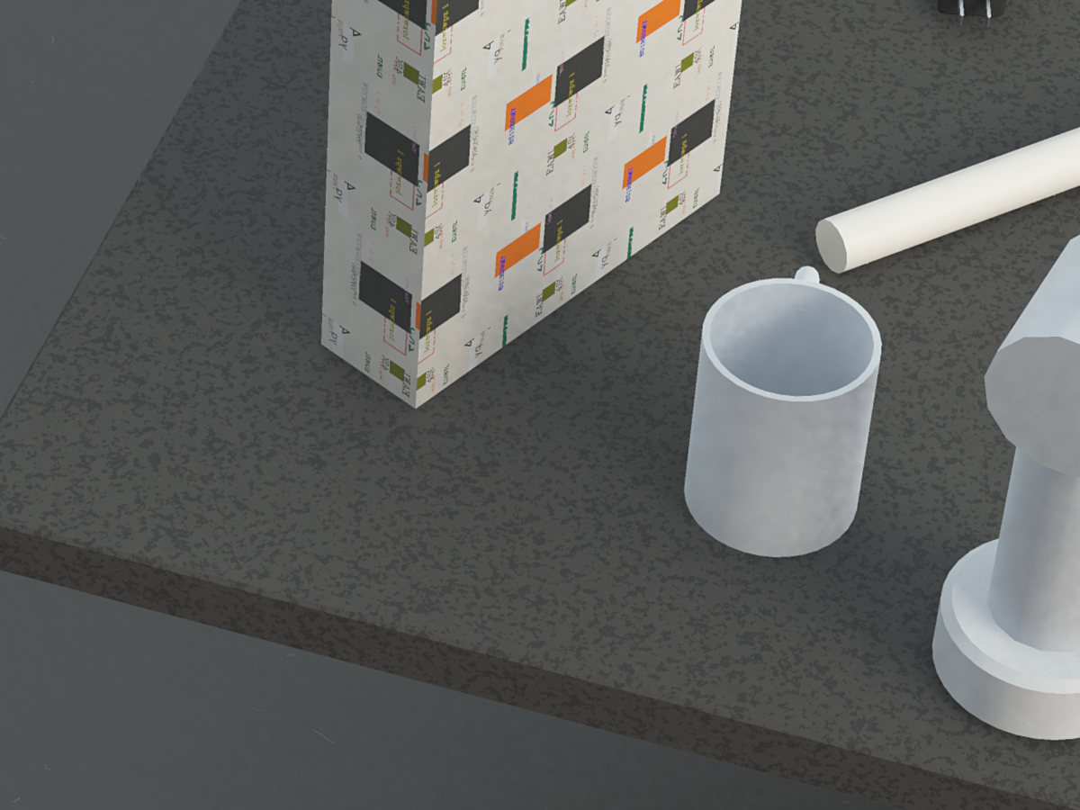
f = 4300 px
### How much more distant than the spot at (1008, 718) is the spot at (5, 214)? Give it in centimetres. No need to be exact.
111

### How much more distant than the spot at (719, 219) is the spot at (214, 686)? Give it in centimetres. No need to be exact.
60

### How much more distant than the mug near (773, 443) is the spot at (13, 698)? Give it in centimetres. No need to be exact.
78

### How much more distant than the spot at (966, 732) is the spot at (118, 168)? Give it in centimetres. No need to be exact.
113

### Calculate the distance from the mug near (773, 443) to the spot at (118, 168). Give it in centimetres. No need to be exact.
119

